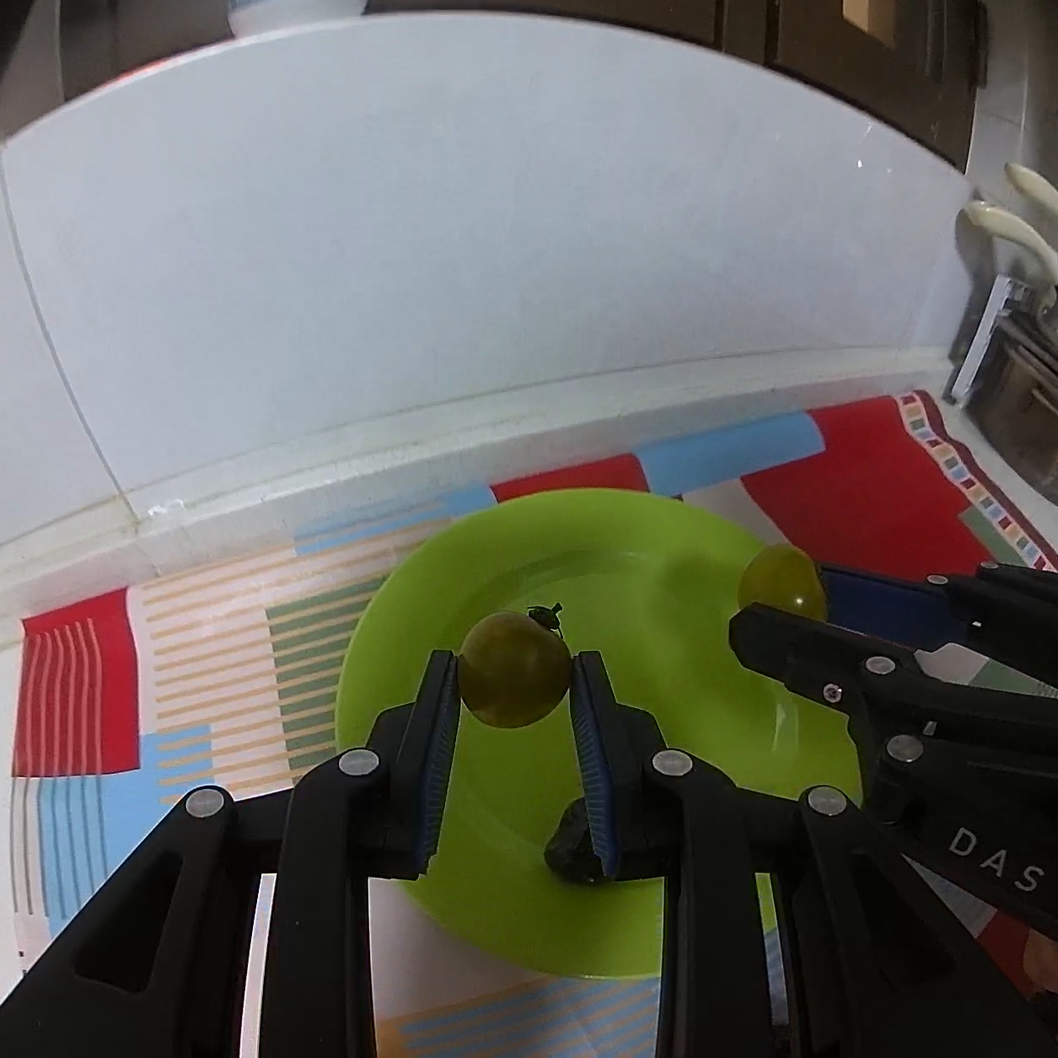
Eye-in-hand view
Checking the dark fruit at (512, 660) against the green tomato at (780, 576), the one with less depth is the dark fruit.
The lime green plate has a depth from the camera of 0.24 m.
